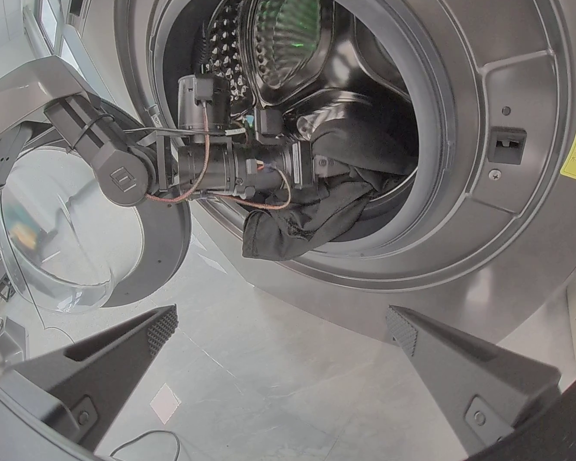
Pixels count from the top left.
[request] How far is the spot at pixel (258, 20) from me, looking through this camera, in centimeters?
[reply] Approx. 34.2 centimeters.
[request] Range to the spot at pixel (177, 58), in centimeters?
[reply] Approx. 18.2 centimeters.
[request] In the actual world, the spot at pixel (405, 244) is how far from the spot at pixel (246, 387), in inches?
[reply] Approx. 18.9 inches.
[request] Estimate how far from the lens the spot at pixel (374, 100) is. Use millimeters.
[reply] Approx. 366 millimeters.
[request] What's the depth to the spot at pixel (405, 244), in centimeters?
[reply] Approx. 20.1 centimeters.
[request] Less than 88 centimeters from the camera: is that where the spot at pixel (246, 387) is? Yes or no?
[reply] Yes.
